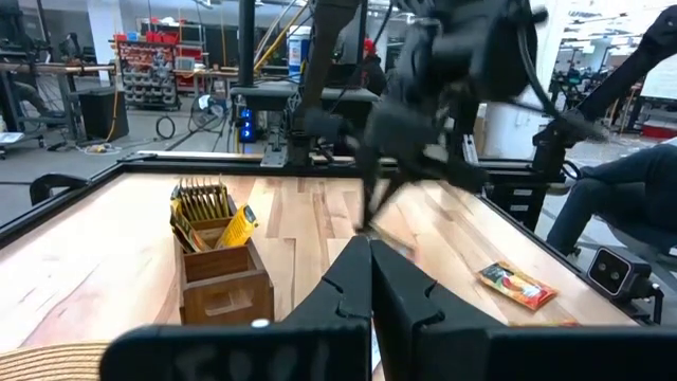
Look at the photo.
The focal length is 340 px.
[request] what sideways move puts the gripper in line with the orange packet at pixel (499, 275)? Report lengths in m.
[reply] right: 0.216 metres
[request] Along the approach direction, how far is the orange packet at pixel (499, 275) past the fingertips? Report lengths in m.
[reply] 0.323 metres
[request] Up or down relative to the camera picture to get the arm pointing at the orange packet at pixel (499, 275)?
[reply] down
